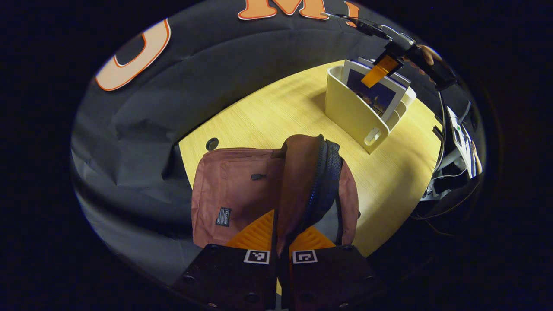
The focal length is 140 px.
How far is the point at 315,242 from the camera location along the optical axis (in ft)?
0.270

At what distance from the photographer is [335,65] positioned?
560 millimetres

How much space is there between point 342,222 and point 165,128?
66.7 centimetres

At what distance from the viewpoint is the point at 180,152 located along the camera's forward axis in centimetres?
46.5

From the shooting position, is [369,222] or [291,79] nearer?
[369,222]

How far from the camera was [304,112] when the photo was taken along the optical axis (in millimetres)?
462

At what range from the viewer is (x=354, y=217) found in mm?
265

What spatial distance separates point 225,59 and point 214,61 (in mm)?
34

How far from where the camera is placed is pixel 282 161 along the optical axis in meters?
0.309

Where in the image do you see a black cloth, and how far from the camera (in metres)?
(207, 78), 0.334 metres

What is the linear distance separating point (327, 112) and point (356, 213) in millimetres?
364

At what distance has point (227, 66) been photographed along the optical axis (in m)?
0.331

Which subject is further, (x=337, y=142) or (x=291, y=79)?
(x=291, y=79)

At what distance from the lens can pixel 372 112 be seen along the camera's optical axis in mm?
247

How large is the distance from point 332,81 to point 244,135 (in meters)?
0.337

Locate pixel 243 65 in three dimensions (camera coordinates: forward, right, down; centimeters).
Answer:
(36.4, -11.1, -36.1)

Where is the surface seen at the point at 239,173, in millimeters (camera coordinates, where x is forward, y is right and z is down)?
(310, -86, 39)

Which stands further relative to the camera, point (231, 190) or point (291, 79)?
point (291, 79)
